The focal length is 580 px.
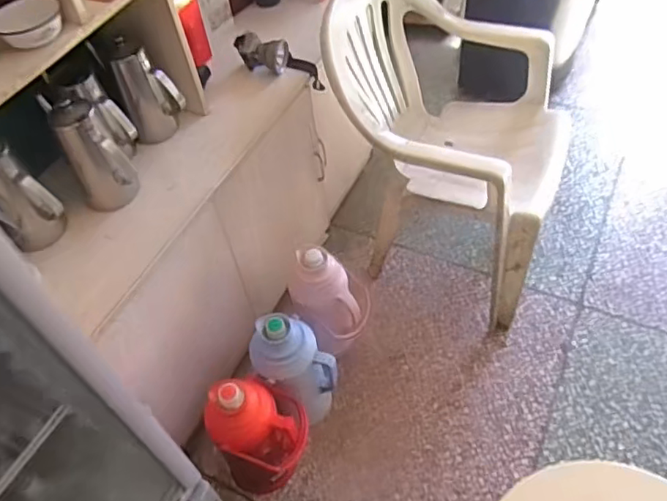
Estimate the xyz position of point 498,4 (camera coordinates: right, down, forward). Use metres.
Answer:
(0.541, -0.809, 1.911)

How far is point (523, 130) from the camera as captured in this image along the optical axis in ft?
4.92

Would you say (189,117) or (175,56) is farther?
(189,117)

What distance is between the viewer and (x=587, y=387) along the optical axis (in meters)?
1.44

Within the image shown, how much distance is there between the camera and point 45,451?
0.87 meters

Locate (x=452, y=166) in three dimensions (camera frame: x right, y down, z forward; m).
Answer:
(0.243, -0.173, 1.197)

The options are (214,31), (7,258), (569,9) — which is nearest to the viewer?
(7,258)

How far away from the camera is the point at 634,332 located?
152.5 centimetres

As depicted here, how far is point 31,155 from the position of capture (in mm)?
1101

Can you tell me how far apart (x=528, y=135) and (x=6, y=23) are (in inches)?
46.50

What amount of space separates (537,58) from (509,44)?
7.9cm

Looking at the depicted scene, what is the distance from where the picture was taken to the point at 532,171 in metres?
1.45

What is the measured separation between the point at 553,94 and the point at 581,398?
1.16m

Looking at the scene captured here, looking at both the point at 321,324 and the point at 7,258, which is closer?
the point at 7,258

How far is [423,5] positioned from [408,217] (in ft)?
1.99

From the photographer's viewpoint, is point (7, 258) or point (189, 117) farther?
point (189, 117)

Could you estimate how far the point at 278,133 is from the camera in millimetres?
1355

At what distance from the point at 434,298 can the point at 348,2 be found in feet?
2.70

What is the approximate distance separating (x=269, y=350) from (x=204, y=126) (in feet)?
1.76

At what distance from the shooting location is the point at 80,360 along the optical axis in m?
0.71

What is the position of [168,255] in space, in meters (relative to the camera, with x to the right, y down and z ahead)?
(-0.316, 0.009, 1.093)

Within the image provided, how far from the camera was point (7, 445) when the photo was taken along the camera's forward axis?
31.70 inches

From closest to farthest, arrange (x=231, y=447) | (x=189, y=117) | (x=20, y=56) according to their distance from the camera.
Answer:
(x=20, y=56), (x=231, y=447), (x=189, y=117)
